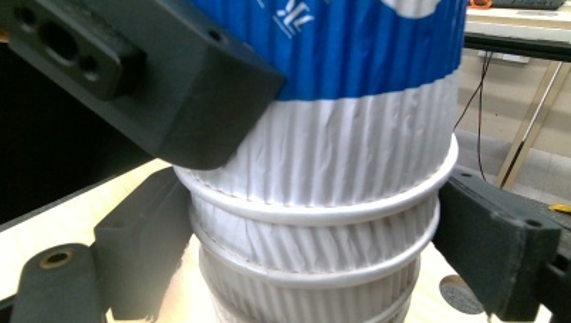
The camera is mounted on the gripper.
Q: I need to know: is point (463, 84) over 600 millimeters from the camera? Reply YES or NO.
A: YES
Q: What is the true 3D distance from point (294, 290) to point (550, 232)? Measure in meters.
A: approximately 0.05 meters
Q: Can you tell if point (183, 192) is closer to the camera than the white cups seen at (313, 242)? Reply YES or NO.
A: NO
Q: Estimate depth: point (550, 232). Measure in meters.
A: approximately 0.06 meters
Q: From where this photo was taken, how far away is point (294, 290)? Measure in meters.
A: approximately 0.06 meters
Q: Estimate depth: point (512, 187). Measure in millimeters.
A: approximately 1475 millimeters
